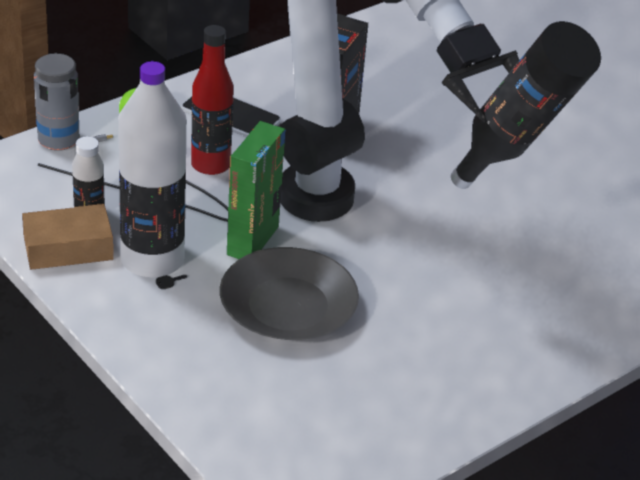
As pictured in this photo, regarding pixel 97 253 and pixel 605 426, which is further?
pixel 605 426

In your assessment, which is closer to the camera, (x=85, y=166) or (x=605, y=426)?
(x=85, y=166)

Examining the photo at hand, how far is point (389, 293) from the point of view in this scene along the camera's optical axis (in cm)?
217.0

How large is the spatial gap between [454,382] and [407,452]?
142 millimetres

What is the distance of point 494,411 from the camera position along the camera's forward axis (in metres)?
2.010

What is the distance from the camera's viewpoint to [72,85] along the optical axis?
7.553 ft

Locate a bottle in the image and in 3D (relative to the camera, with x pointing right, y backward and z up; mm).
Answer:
(88, 174), at (-319, -2190, 90)

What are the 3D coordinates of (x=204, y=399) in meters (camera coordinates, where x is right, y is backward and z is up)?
(-0.145, -1.992, -0.200)

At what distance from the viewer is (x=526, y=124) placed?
187.5 cm

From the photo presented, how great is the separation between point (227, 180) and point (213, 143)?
6.3 cm

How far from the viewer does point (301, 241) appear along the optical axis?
2.243m

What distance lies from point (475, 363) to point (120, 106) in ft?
2.294

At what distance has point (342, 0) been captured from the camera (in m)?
4.343

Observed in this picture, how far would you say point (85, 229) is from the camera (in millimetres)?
2165

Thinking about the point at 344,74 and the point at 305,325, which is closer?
the point at 305,325

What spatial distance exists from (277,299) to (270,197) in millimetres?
147

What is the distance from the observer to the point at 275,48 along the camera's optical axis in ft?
8.597

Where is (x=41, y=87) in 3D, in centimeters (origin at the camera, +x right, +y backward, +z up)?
(-40.2, -229.4, 22.0)
